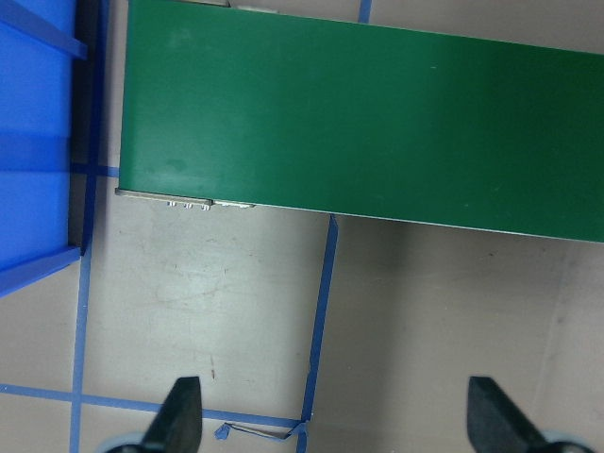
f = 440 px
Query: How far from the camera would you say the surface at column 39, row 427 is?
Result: around 45.7 cm
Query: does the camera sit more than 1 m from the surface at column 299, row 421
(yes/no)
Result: no
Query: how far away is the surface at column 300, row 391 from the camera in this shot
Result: around 45.5 cm
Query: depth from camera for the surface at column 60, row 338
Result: around 44.4 cm
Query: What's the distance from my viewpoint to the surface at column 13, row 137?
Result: around 32.9 cm
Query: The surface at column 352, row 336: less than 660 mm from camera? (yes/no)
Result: yes
